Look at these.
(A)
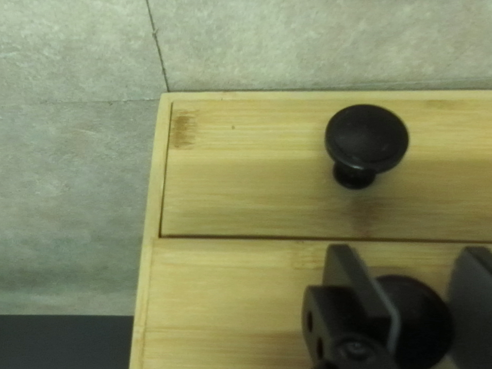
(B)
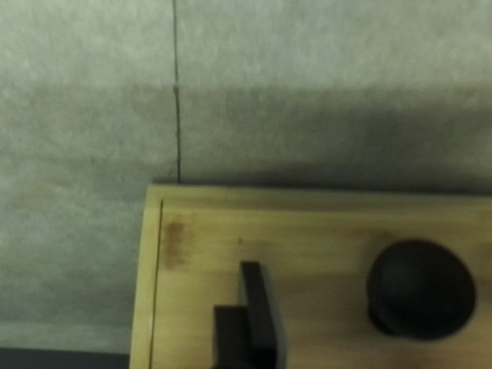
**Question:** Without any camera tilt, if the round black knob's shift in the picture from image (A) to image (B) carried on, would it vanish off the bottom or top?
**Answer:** bottom

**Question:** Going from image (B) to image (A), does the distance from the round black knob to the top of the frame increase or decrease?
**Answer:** decrease

